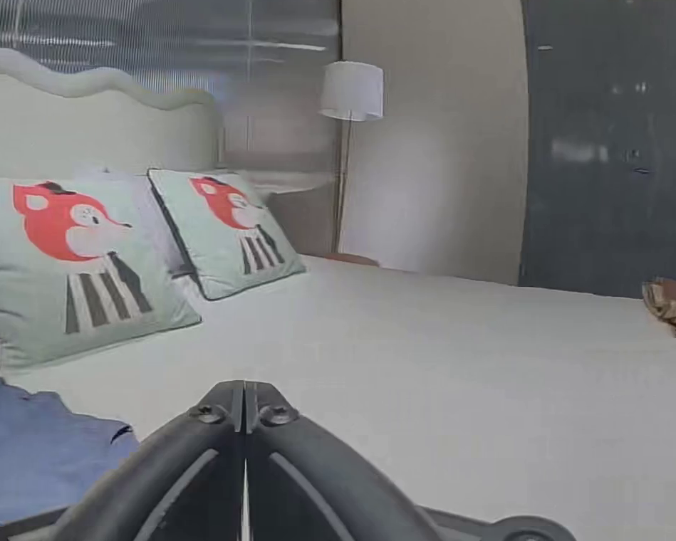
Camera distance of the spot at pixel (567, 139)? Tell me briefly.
The estimated depth of the spot at pixel (567, 139) from the camera is 93.9 in.
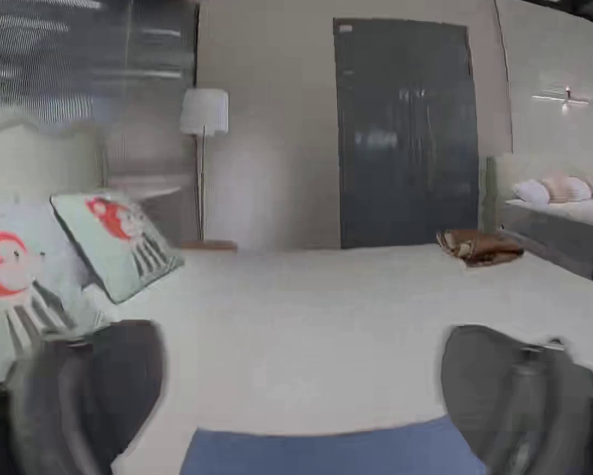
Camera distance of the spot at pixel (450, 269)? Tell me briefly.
The estimated depth of the spot at pixel (450, 269) from the camera is 39.7 in.
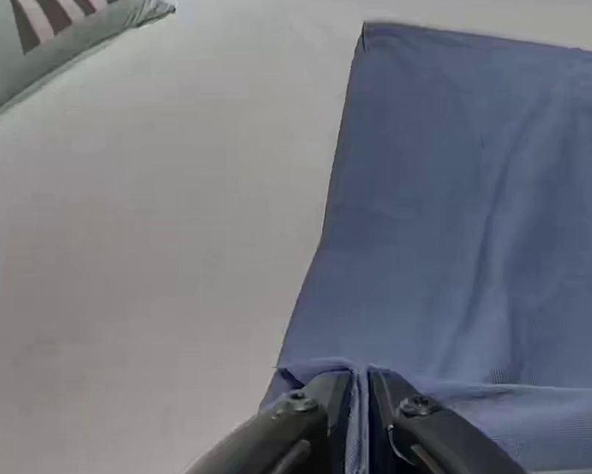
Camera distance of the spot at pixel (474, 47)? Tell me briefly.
The estimated depth of the spot at pixel (474, 47) from the camera is 14.8 in.
